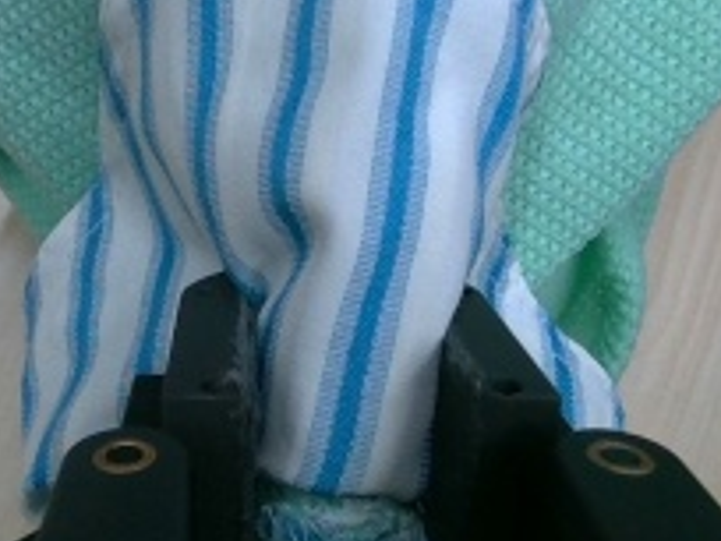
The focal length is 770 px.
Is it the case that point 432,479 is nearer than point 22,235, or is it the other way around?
point 432,479

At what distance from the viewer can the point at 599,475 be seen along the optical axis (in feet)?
0.231

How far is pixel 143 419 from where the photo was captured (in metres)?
0.079

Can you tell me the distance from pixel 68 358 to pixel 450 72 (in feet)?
0.197

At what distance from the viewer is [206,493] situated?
0.242 feet

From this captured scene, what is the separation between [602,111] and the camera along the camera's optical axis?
11.2 centimetres

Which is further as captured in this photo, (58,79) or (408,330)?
(58,79)

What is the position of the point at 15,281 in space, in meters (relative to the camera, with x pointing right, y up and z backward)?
(-0.085, -0.003, -0.181)

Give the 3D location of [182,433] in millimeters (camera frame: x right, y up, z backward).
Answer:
(-17, -16, -72)

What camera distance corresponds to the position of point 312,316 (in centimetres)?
8.5

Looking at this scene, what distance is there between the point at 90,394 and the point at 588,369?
65 mm

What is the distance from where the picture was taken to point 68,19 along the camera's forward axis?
0.102 meters

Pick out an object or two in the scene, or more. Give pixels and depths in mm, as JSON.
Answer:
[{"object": "green cloth", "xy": [680, 22], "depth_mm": 110}]

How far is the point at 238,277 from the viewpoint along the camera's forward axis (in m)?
0.094

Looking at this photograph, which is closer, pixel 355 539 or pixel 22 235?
pixel 355 539

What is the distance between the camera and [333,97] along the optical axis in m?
0.084

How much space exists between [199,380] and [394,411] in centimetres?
2.3

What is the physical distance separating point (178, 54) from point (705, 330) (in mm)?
181
